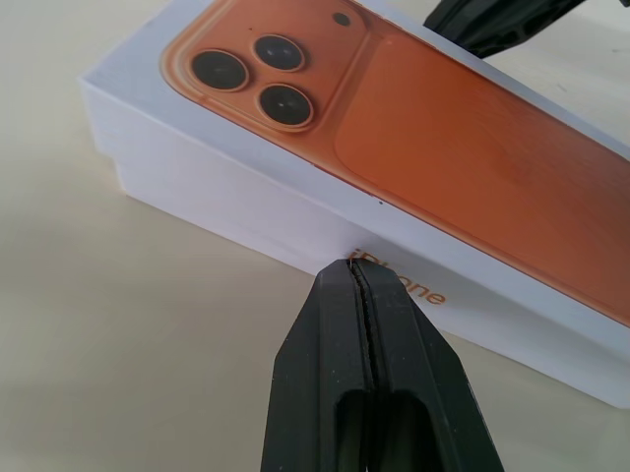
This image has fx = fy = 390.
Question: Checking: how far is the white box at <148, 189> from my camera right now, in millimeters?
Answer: 106 millimeters.

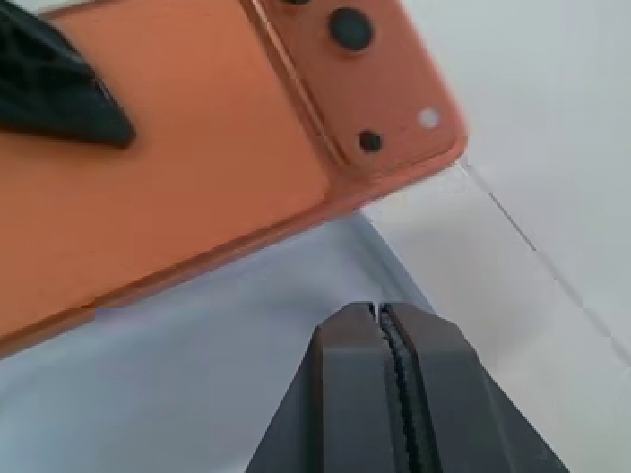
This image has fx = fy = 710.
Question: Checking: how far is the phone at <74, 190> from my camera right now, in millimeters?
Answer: 162 millimeters.

